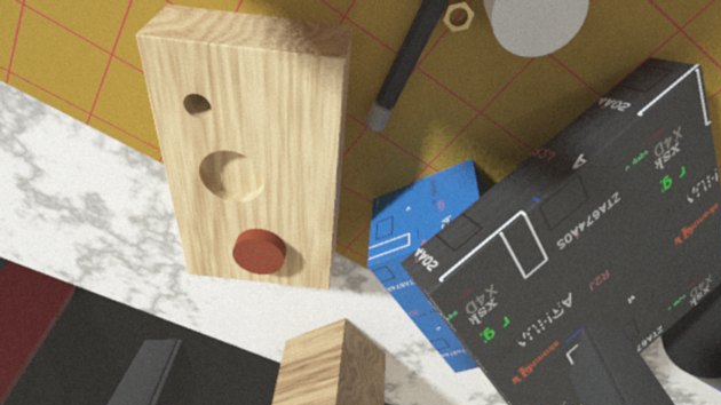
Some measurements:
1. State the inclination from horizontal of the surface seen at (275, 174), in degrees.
0°
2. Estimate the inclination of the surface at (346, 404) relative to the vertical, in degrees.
0°
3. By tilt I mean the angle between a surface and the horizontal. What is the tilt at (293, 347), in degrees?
90°
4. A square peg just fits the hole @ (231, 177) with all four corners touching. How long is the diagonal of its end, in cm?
2.6 centimeters
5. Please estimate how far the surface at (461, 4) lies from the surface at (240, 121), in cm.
9.0 centimeters
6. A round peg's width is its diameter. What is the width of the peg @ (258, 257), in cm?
2.3 centimeters
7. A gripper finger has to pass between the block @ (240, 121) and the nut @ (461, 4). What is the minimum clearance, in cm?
3.4 centimeters
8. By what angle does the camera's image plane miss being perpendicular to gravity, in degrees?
41°
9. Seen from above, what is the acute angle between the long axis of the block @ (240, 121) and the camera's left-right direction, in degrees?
85°
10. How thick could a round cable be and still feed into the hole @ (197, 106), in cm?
1.0 centimeters
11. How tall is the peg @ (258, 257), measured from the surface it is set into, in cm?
0.7 centimeters
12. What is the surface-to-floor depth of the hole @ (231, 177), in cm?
0.6 centimeters
